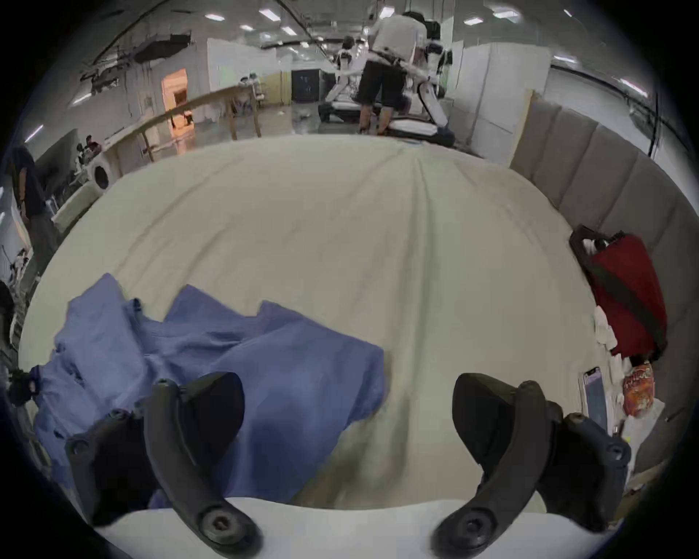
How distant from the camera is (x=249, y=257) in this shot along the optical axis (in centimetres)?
20.7

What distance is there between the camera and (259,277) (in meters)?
0.19

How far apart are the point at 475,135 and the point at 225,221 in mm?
3159

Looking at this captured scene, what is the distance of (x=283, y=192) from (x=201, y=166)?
384mm

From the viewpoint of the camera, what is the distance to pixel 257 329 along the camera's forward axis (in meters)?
0.16

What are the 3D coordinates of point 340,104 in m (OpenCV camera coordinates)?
(-0.141, -2.623, 2.363)

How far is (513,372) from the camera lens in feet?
0.44

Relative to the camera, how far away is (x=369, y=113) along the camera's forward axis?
169.6 cm

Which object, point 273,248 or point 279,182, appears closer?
point 273,248

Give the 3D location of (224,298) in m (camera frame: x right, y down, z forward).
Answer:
(-0.119, 0.018, 0.174)

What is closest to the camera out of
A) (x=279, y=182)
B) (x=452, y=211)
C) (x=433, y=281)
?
(x=433, y=281)

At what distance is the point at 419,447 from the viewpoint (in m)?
0.10

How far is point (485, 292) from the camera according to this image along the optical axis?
186 millimetres

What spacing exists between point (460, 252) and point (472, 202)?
15.1 centimetres

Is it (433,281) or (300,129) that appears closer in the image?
(433,281)

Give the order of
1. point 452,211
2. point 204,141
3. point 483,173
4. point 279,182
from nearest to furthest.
point 452,211, point 279,182, point 483,173, point 204,141

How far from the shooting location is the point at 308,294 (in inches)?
7.09

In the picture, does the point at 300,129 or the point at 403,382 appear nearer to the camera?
the point at 403,382

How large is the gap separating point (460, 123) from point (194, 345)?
3625mm

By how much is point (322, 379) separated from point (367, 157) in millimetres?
439

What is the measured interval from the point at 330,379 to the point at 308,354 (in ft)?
0.08

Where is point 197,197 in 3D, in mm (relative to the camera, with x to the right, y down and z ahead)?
(-289, -155, 303)

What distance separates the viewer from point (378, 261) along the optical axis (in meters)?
0.21
